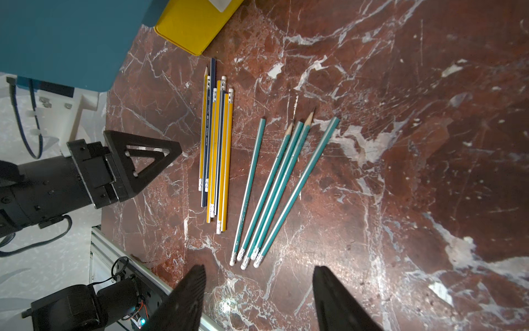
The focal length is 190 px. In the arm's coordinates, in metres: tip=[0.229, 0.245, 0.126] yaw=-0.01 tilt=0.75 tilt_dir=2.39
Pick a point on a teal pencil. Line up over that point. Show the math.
Teal pencil: pixel (335, 121)
Spot straight below the gripper: (325, 220)
Offset right in the image ~ 0.011 m
Offset up in the image ~ 0.094 m
Image right, in the arm's axes = (cos(yaw), sin(yaw)) = (cos(-0.01), sin(-0.01)) = (1.000, -0.010)
Image up, in the arm's axes = (-sin(yaw), cos(yaw)) = (0.010, 1.000)
Move = offset right * image right + offset up * image up = 0.011 * (1.000, -0.010) + 0.094 * (0.010, 1.000) = (0.012, 0.094) m
Goal = tip + move = (0.229, 0.245) + (0.012, 0.094) = (0.241, 0.339) m
Distance to move = sqrt(0.012**2 + 0.094**2) = 0.095 m
Already lined up (within 0.02 m)? 0.095 >= 0.02, so no
